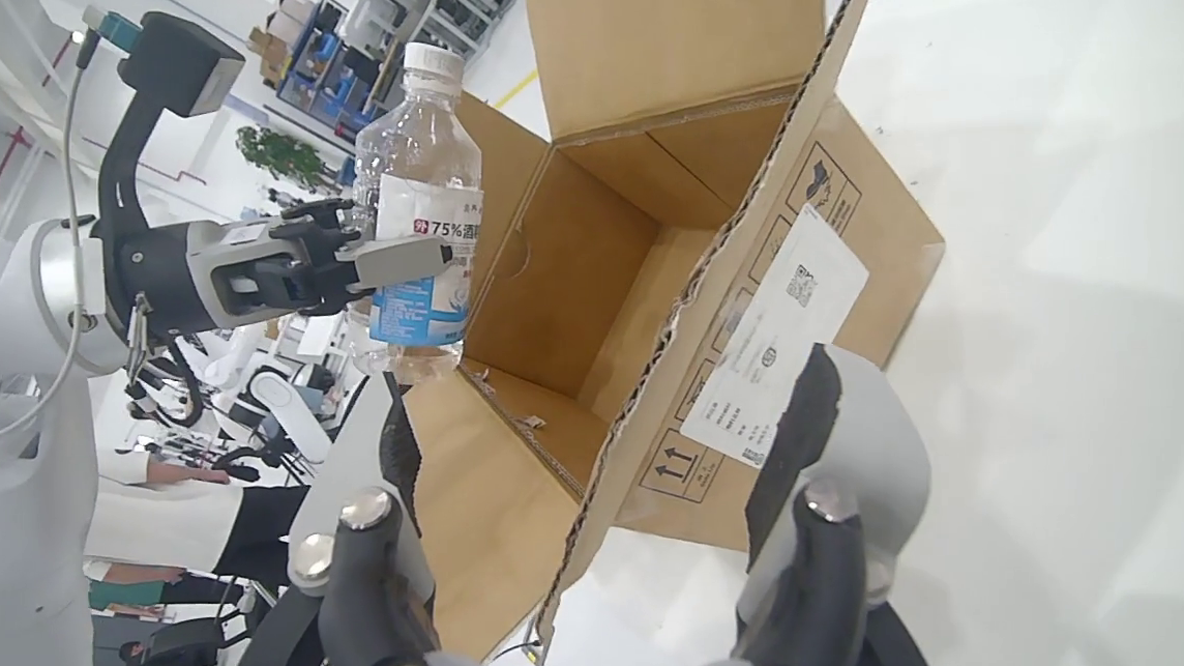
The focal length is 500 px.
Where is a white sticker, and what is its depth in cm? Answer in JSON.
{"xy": [774, 338], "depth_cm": 23.5}
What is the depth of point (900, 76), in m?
0.37
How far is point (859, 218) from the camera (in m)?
0.24
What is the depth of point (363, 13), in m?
5.00
